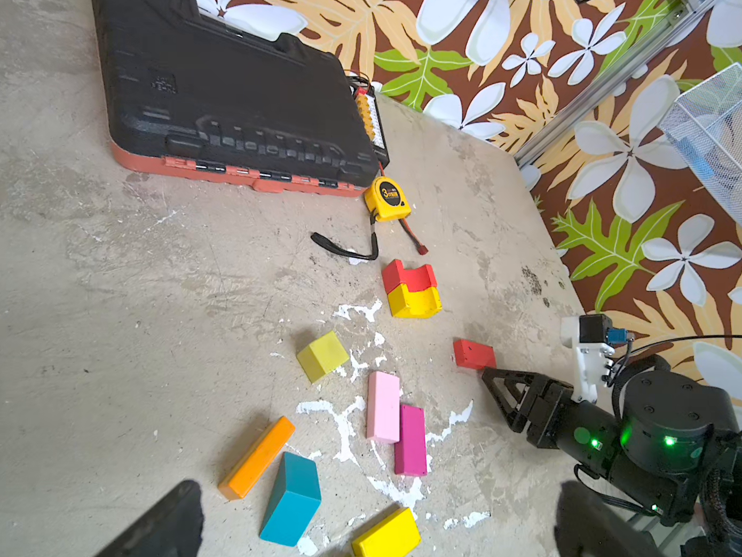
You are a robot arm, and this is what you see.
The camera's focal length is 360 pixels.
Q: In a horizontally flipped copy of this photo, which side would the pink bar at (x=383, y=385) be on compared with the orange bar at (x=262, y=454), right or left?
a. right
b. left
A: b
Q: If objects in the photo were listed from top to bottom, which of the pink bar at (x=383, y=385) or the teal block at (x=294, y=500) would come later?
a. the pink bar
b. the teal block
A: b
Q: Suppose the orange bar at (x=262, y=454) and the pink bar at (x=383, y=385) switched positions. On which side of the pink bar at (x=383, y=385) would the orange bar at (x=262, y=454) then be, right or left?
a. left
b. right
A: b
